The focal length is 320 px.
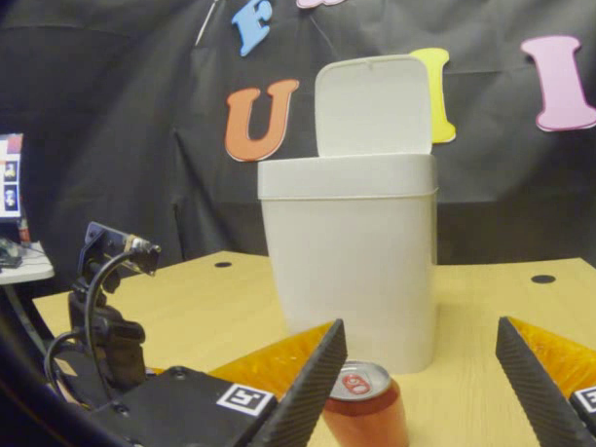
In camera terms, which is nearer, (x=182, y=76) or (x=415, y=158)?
(x=415, y=158)

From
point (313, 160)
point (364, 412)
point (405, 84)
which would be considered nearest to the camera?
point (364, 412)

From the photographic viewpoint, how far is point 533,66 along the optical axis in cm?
49.4

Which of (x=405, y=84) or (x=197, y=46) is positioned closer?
(x=405, y=84)

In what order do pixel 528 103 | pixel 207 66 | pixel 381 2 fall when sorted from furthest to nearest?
pixel 207 66, pixel 381 2, pixel 528 103

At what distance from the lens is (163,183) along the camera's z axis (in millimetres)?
1226

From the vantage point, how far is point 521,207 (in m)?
0.582

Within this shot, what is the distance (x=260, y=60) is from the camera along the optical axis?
1018mm

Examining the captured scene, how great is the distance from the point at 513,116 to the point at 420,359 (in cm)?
63.3

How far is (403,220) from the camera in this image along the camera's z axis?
0.951 feet

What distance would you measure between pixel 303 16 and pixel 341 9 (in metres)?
0.161

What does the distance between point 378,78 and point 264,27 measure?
885 mm

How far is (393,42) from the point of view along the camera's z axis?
0.718m

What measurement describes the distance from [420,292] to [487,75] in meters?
0.651

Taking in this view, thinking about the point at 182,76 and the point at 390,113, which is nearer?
the point at 390,113

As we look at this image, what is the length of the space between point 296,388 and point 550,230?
2.445ft

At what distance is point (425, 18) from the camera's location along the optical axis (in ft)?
2.145

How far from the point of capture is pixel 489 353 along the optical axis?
1.081 feet

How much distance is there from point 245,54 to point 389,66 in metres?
0.881

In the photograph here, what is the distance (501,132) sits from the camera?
0.579 meters

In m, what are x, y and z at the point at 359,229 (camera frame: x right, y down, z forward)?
(0.061, 0.007, 0.307)

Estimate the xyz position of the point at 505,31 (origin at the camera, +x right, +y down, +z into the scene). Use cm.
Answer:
(48.3, -57.1, 52.2)

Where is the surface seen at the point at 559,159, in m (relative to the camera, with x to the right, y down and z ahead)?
(0.570, -0.157, 0.498)
